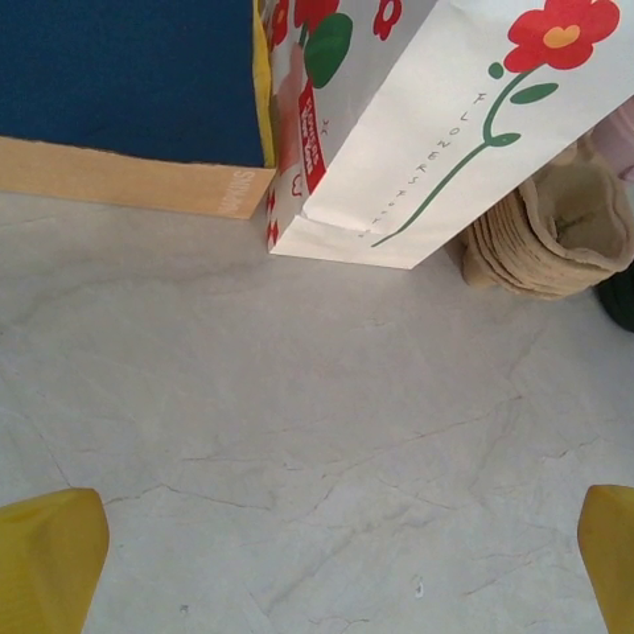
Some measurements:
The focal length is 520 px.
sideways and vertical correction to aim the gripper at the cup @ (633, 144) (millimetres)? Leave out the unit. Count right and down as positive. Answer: (237, -17)
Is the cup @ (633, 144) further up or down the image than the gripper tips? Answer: up
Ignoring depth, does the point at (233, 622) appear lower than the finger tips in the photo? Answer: yes
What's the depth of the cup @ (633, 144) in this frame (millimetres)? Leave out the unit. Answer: 411
